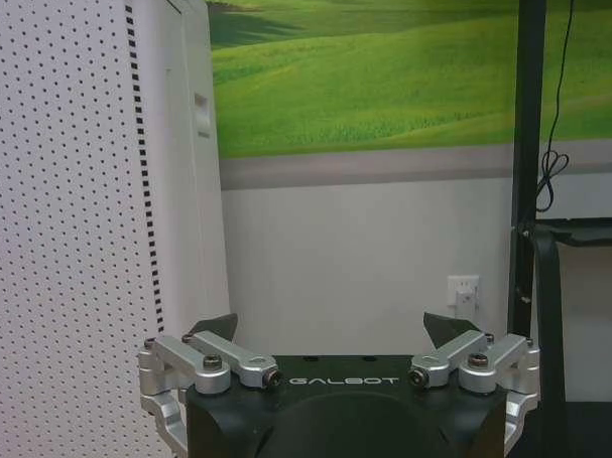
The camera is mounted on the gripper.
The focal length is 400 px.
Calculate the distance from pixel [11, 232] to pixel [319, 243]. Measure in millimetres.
683 millimetres.
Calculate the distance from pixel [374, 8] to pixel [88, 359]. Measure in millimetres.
961 millimetres.
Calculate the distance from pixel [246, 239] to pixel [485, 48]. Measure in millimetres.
772 millimetres.
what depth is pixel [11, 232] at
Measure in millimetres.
560 millimetres.
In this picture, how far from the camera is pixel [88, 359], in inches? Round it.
23 inches.
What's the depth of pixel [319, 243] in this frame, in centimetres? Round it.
107 centimetres.
